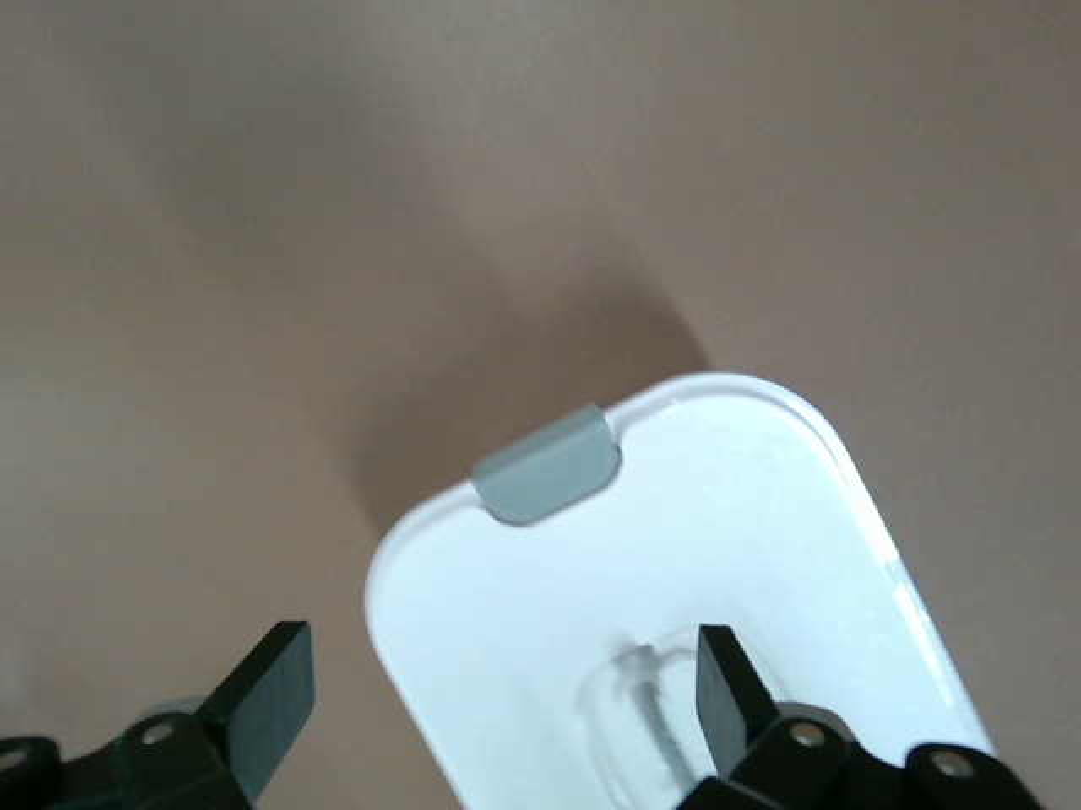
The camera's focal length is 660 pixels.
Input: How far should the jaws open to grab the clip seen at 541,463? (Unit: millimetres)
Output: 36
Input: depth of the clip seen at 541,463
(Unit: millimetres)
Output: 280
